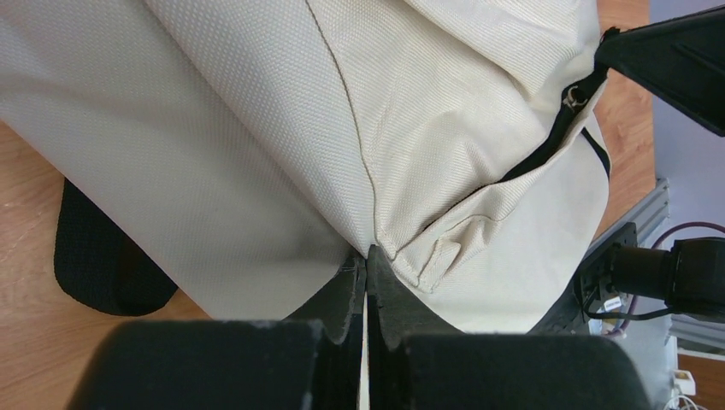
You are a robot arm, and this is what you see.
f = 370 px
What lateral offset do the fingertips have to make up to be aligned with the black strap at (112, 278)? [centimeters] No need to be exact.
left: 11 cm
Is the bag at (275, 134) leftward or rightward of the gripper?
left
